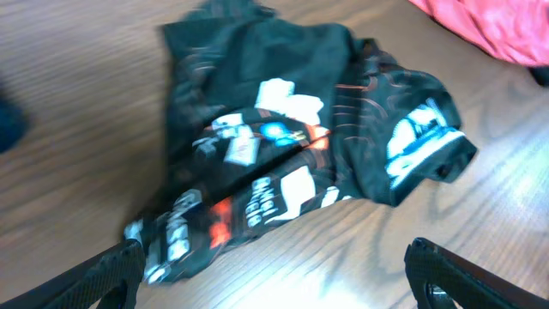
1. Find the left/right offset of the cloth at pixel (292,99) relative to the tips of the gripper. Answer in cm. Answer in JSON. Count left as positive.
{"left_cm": -1.4}
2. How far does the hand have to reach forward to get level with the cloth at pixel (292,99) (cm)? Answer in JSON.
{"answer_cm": 17.4}
